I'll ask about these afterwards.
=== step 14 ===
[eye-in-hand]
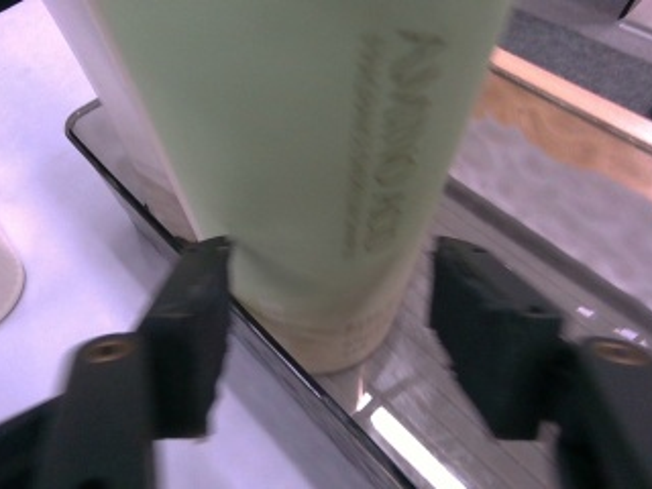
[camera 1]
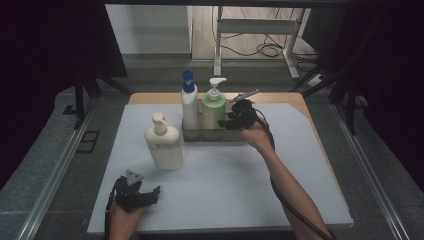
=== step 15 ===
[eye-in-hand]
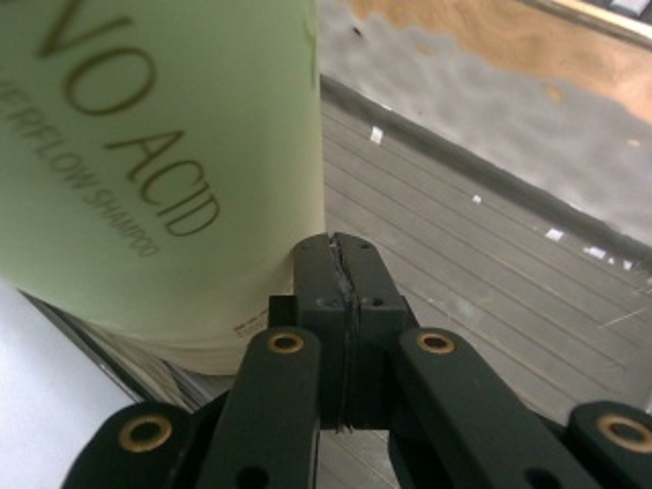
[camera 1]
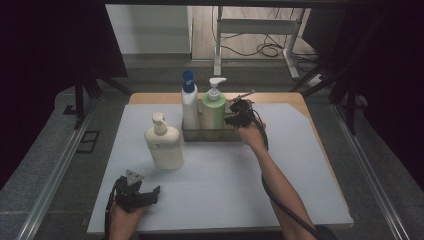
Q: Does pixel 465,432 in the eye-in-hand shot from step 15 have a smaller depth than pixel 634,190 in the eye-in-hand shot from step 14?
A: Yes.
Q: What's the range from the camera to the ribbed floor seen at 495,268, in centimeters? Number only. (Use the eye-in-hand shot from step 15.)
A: 18.0
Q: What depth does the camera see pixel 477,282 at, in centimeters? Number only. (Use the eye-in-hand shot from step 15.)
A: 17.8
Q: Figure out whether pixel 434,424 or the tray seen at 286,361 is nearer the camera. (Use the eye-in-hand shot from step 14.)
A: tray seen at 286,361
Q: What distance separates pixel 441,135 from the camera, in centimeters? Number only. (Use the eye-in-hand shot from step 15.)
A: 20.3
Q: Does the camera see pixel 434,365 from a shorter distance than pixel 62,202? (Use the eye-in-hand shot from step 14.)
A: Yes.
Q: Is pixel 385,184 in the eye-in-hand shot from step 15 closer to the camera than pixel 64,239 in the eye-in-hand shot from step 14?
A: Yes.
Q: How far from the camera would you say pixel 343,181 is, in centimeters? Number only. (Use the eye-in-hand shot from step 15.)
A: 19.6
